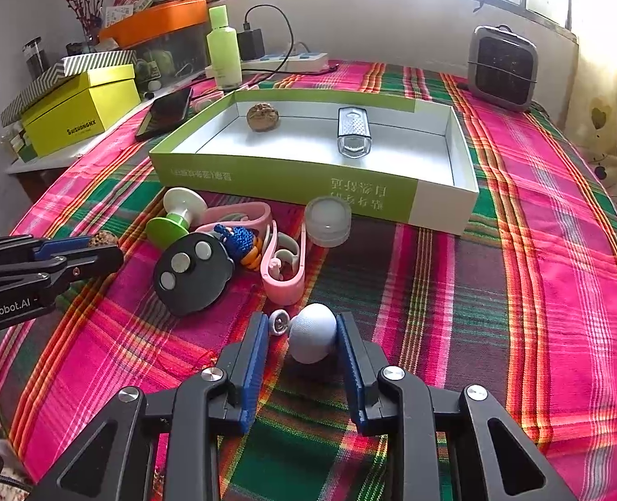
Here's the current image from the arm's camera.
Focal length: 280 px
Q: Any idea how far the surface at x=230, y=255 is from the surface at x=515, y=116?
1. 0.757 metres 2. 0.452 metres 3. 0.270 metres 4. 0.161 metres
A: 2
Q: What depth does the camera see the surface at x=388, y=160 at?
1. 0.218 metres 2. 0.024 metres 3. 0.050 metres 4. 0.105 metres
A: 1
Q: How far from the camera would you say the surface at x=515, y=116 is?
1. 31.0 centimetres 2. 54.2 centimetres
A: 1
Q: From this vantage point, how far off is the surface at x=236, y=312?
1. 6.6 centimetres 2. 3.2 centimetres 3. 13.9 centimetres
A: 3
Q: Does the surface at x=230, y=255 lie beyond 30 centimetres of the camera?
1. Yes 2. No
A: 2
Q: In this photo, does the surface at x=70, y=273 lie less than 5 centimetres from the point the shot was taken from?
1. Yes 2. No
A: 2
